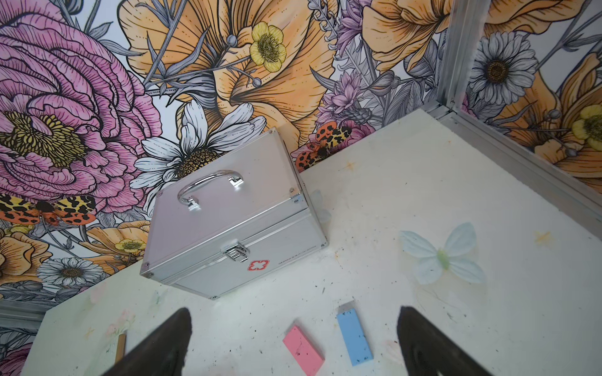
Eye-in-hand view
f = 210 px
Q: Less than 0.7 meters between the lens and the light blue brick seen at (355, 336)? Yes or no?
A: yes
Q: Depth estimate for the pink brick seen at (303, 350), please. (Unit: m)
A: about 0.305 meters
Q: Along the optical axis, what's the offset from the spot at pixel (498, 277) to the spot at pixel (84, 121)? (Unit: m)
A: about 0.047 meters
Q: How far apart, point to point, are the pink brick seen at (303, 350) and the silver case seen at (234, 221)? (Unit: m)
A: about 0.200 meters
